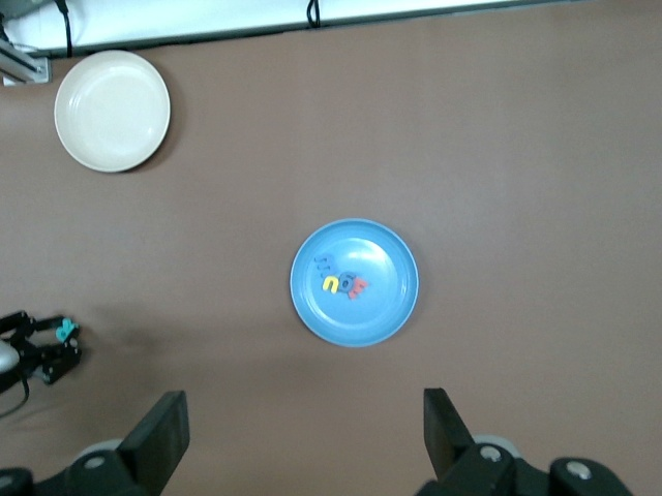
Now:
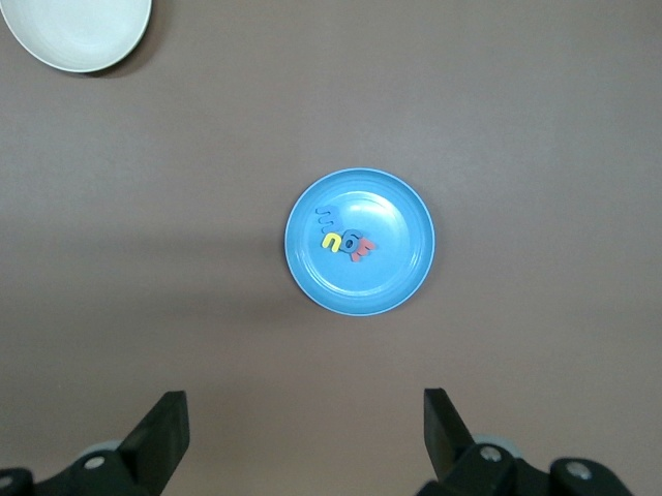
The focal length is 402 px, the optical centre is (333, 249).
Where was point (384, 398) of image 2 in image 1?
[394, 422]
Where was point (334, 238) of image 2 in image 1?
[332, 280]
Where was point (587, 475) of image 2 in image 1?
on the gripper
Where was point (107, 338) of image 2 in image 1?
[144, 391]
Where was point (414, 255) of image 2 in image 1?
[402, 288]
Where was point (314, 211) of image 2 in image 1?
[313, 259]
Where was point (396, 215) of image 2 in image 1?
[383, 255]
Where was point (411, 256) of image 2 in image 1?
[400, 289]
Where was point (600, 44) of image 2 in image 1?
[528, 99]
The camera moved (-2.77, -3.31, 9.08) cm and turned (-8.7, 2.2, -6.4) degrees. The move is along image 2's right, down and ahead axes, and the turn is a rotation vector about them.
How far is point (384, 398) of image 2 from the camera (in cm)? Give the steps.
Same point in image 1: (394, 422)
Lens distortion: small
Without the rotation = (394, 422) rotated by (8.7, -2.2, 6.4) degrees = (360, 358)
Parallax in y = 358 - 398 = -40 px
Pixels from centre = 358 - 249 = 109 px
Depth = (focal length × move down - pixels from centre × move ahead) / parallax = (402 × (-3.31) - 109 × 9.08) / (-40) = (-1330.62 - 989.72) / (-40) = -2320.34 / (-40) = 58.0 cm
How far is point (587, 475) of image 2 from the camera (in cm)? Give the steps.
Same point in image 1: it moves with the camera, so can't triangulate
Estimated depth ≈ 9.2 cm
